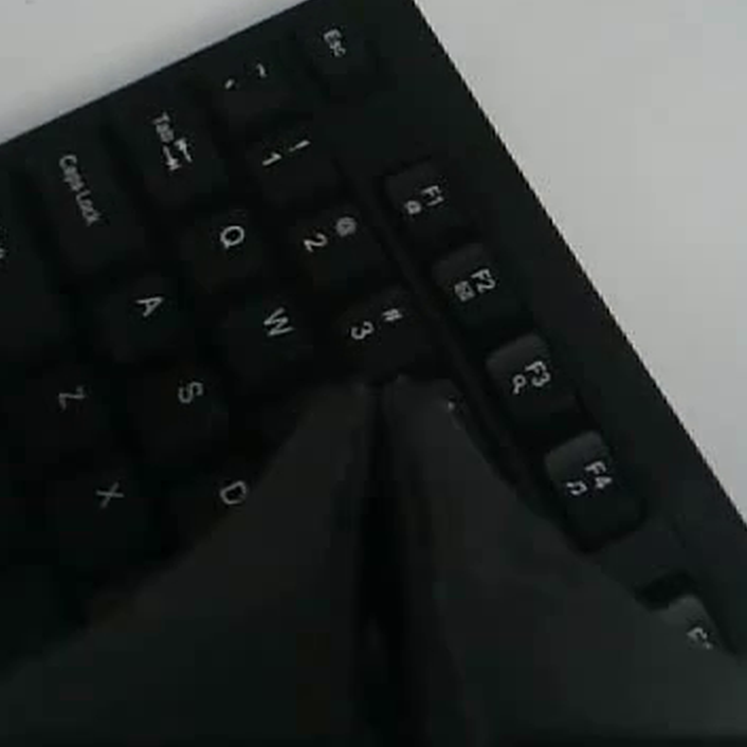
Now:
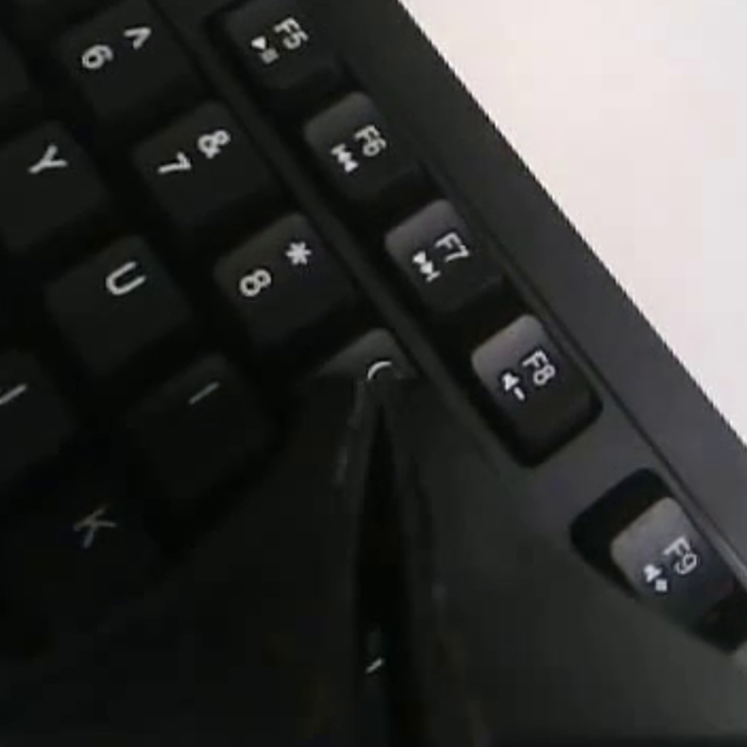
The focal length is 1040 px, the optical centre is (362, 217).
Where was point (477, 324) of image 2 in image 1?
moved
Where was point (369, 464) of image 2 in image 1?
on the gripper
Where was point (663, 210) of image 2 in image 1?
out of view
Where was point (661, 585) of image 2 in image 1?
out of view
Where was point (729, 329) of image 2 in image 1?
out of view
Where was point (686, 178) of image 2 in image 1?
out of view
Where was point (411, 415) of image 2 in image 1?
on the gripper
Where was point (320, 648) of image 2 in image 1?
on the gripper
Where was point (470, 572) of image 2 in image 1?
on the gripper
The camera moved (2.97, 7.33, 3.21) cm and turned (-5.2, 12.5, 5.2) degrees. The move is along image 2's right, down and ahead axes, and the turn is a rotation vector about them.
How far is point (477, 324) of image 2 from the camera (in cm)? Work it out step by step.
Match in image 1: it moved, so can't triangulate
Estimated depth: about 13.7 cm
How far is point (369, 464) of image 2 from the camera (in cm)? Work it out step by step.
Match in image 1: it moves with the camera, so can't triangulate
Estimated depth: about 9.7 cm
